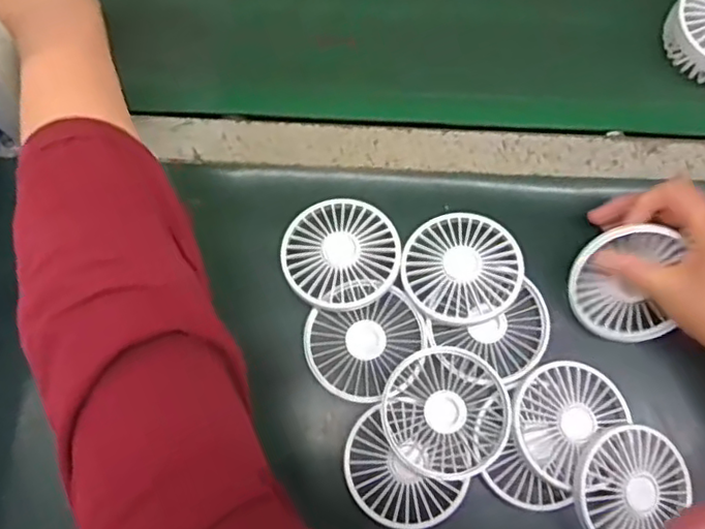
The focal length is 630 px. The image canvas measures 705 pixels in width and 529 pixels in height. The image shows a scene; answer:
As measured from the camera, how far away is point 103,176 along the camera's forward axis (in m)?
0.32

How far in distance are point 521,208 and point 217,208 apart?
0.24 meters

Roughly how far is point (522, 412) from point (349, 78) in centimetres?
31.0

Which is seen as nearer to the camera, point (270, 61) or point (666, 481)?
point (666, 481)

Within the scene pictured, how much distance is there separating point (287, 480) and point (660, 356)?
30.0 centimetres

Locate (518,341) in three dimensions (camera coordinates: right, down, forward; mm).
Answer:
(124, 58, 473)

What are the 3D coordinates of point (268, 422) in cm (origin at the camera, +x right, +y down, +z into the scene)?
(-6.3, 11.9, 47.5)

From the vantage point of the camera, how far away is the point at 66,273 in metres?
0.29

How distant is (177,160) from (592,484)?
1.284 feet

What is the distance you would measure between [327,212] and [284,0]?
0.667 ft

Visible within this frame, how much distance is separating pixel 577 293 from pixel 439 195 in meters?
0.13

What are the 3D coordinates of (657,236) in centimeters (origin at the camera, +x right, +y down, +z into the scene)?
(21.2, -2.0, 43.9)

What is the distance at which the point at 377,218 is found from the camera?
0.48m

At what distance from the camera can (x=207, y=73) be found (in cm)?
54.2

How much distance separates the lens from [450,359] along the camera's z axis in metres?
0.46

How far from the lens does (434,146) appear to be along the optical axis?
0.51 m

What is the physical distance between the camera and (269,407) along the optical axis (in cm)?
47.6

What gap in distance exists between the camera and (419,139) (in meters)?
0.51

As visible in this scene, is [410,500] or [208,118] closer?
[410,500]

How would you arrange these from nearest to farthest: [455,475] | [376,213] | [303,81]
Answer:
[455,475] < [376,213] < [303,81]

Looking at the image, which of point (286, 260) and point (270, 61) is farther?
point (270, 61)

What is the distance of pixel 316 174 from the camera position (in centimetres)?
50.1

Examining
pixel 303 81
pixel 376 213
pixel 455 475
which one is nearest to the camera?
pixel 455 475
